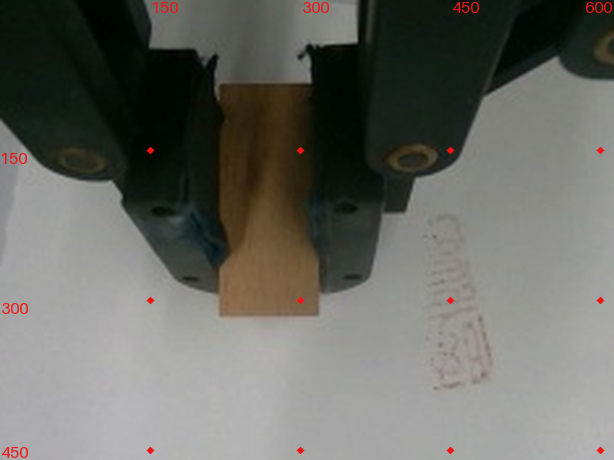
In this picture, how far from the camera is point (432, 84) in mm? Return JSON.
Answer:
{"estimate_mm": 62}
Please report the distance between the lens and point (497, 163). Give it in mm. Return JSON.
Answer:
{"estimate_mm": 108}
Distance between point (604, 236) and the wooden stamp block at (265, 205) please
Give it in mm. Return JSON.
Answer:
{"estimate_mm": 66}
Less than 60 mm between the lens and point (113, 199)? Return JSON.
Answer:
{"estimate": false}
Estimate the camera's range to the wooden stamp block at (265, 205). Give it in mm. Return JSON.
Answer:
{"estimate_mm": 95}
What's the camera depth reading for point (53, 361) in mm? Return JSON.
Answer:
{"estimate_mm": 104}
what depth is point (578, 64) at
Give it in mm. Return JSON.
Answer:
{"estimate_mm": 62}
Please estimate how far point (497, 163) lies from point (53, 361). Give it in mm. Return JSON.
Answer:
{"estimate_mm": 91}
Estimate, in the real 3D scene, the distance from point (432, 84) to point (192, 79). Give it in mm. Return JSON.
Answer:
{"estimate_mm": 38}
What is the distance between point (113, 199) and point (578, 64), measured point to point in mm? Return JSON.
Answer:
{"estimate_mm": 81}
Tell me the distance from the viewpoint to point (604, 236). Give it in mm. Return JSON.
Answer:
{"estimate_mm": 108}
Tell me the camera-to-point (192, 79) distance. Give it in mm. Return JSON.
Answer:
{"estimate_mm": 83}
